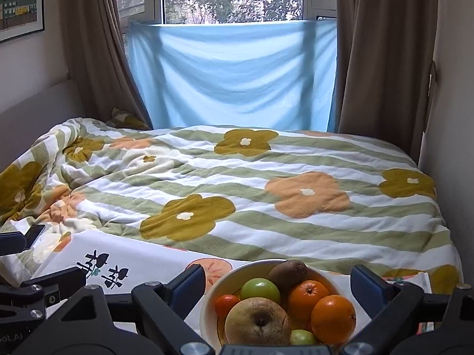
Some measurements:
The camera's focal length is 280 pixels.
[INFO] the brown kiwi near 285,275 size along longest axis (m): 0.053
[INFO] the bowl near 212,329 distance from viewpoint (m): 0.343
